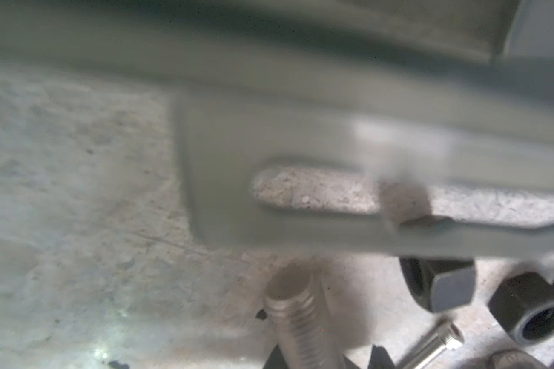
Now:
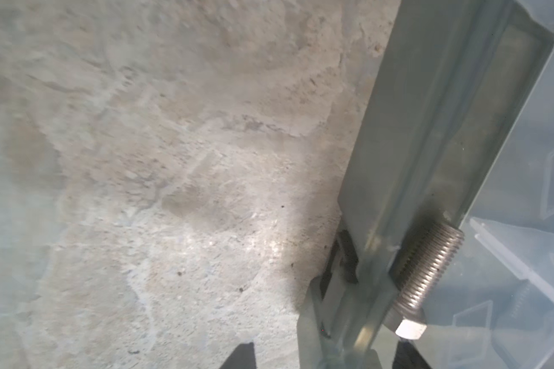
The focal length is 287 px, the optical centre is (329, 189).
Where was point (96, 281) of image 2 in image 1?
out of view
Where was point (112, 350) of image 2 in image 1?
out of view
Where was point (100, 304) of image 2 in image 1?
out of view
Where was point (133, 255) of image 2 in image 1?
out of view
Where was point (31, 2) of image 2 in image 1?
out of view
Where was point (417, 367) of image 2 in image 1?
on the gripper
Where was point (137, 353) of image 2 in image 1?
out of view
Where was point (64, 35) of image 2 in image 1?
out of view
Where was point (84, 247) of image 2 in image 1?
out of view
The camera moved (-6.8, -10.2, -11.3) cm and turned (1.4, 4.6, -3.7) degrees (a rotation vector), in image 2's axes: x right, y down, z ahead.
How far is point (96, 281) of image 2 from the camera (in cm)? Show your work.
Same point in image 1: out of view, so can't triangulate
Estimated depth ≈ 11.3 cm
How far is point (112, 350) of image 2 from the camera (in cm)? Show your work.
Same point in image 1: out of view, so can't triangulate
Estimated depth ≈ 12.9 cm
